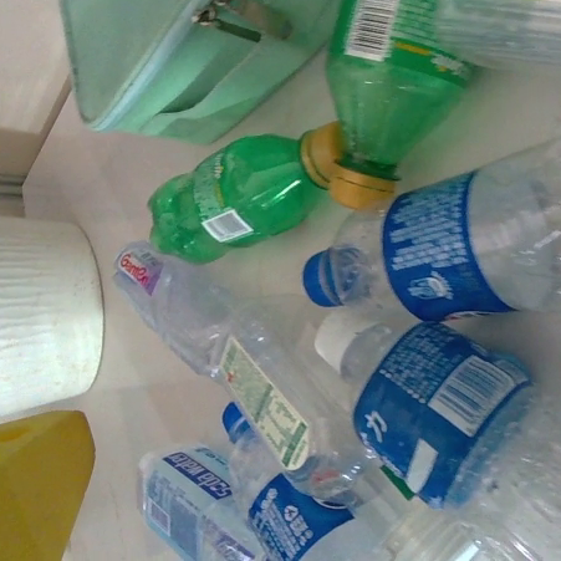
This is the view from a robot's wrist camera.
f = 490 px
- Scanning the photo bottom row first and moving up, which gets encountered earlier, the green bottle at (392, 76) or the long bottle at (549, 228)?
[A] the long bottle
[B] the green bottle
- A
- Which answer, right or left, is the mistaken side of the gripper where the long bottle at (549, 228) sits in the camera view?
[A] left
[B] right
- A
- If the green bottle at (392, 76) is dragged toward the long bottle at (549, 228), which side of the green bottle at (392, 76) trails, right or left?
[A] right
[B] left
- B
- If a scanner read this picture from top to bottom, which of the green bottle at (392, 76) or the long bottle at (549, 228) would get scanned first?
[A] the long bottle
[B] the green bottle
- B
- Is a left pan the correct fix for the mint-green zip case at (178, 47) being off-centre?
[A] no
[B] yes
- B
